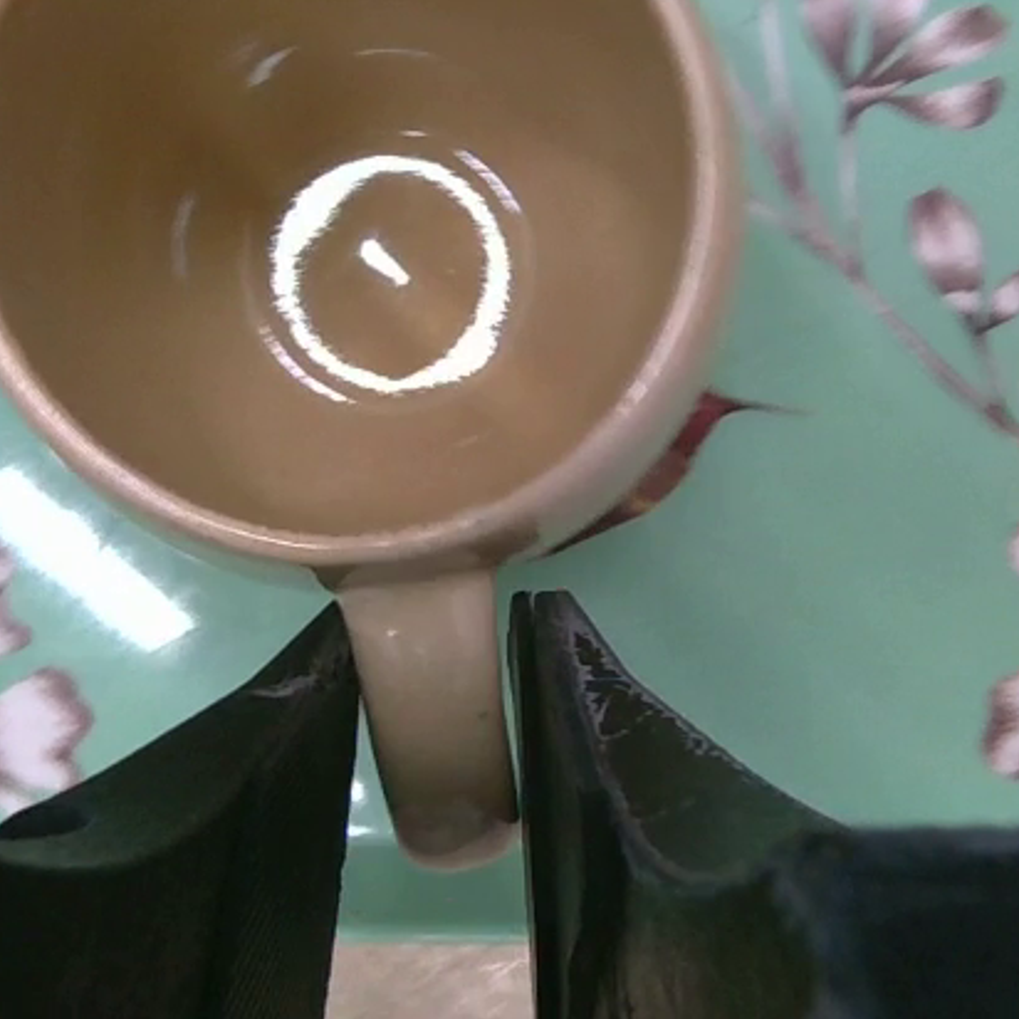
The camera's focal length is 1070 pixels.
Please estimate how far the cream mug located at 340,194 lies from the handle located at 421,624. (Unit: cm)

7.7 centimetres

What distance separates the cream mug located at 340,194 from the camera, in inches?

6.5 inches

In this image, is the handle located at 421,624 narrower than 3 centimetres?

Yes

